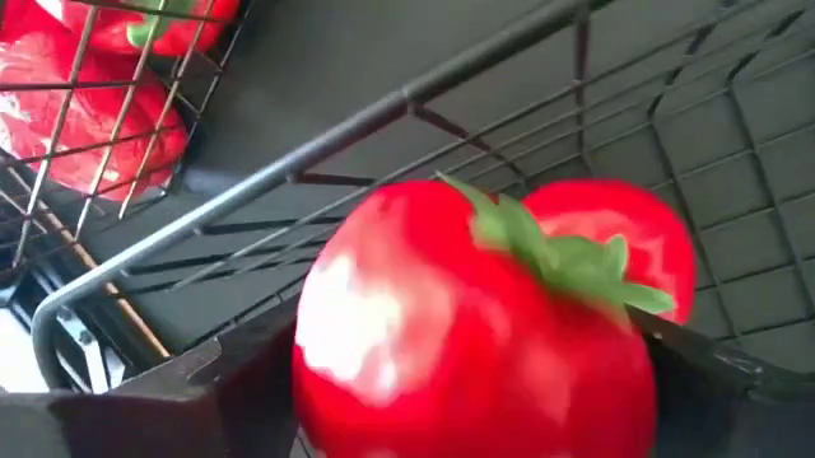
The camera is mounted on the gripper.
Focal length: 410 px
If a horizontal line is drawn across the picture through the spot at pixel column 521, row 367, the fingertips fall above it.
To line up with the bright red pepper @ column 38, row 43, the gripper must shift left.
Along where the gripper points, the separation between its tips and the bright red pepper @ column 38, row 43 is 0.111 metres.
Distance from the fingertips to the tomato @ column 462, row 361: 0.049 metres.
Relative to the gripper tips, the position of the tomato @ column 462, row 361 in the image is lower.
